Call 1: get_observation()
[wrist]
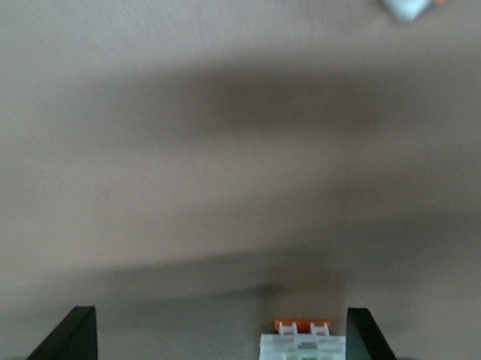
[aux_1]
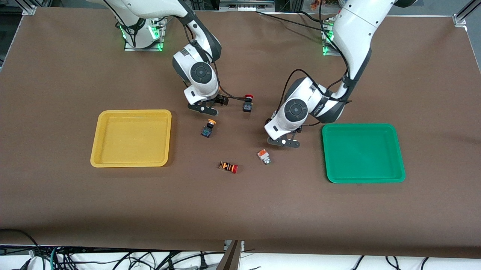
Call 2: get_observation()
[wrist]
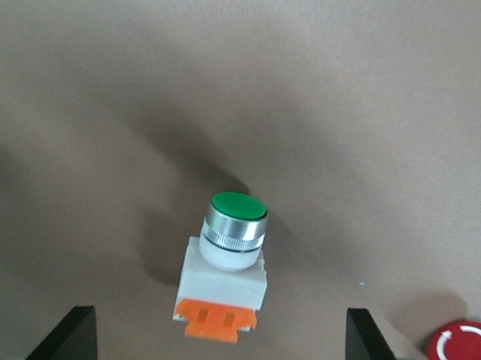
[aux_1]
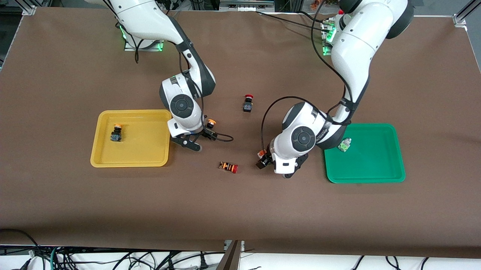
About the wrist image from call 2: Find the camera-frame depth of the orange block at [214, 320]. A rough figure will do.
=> 19 centimeters
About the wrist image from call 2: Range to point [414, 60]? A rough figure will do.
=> 18 centimeters
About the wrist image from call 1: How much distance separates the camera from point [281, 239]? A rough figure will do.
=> 17 centimeters
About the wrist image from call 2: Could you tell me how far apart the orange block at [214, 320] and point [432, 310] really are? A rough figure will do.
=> 12 centimeters
